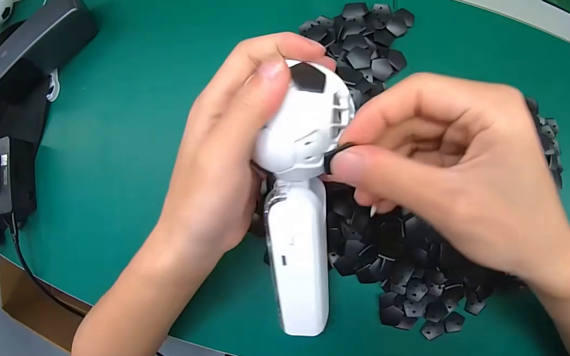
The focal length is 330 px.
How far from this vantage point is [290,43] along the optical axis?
0.150 m

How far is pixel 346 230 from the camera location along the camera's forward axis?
0.766ft

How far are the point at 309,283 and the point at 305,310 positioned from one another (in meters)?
0.023

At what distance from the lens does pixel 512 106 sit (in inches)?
4.03

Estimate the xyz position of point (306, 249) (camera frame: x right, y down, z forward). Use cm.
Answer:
(1.1, 3.9, 18.0)

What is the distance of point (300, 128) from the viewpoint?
146 mm

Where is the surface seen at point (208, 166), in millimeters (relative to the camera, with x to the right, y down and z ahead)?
(-33, -5, 140)

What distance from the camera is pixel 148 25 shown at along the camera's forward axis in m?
0.280

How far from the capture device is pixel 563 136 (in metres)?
0.223

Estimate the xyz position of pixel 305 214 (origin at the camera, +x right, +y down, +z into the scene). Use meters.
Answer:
(0.010, 0.019, 0.173)

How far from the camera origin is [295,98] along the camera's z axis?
14.5 centimetres

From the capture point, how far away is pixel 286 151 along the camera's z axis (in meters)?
0.150

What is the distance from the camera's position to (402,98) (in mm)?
122
